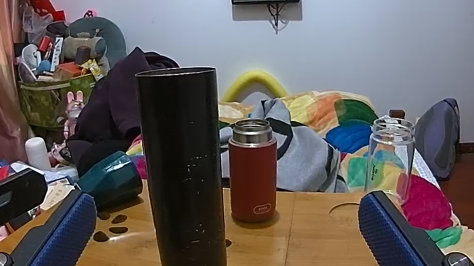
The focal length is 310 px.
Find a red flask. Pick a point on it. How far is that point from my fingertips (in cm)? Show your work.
Where the fingertips would meet: pixel (226, 193), depth ~ 12.9 cm
Red flask: pixel (252, 144), depth ~ 37.3 cm
Ahead = object depth - fingertip depth = 37.3 - 12.9 = 24.4 cm
Right of the fingertips ~ 3.3 cm
Down from the fingertips ~ 0.8 cm
Distance = sqrt(ahead**2 + right**2 + down**2) = sqrt(24.4**2 + 3.3**2 + 0.8**2) = 24.6 cm
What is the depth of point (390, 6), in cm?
161.9
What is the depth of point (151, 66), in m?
1.234
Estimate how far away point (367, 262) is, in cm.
28.7
